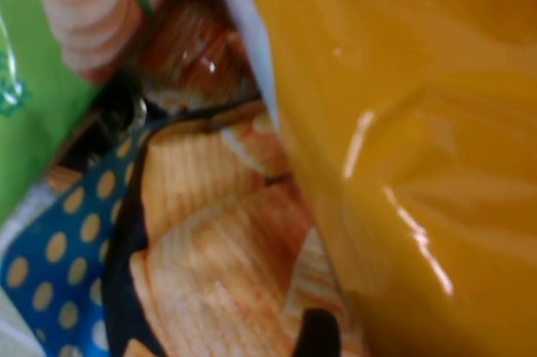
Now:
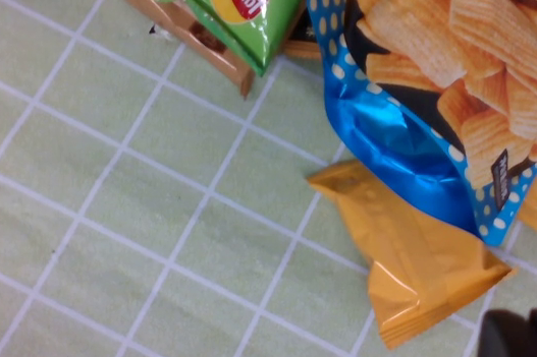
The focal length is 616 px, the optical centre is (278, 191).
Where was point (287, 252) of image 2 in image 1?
out of view
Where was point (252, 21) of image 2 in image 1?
out of view
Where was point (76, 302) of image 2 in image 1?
out of view
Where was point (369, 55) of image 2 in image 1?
[133, 343]
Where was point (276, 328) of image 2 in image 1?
out of view
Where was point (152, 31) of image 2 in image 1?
out of view
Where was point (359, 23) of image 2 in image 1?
[134, 263]
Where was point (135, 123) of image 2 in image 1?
out of view
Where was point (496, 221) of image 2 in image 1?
out of view
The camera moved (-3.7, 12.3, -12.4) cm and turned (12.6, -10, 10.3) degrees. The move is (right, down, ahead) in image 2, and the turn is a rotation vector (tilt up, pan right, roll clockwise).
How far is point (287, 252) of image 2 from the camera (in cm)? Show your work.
Same point in image 1: out of view, so can't triangulate
Depth ≈ 30.3 cm
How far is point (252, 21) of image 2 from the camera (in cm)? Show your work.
Same point in image 1: out of view, so can't triangulate
Depth ≈ 27.9 cm
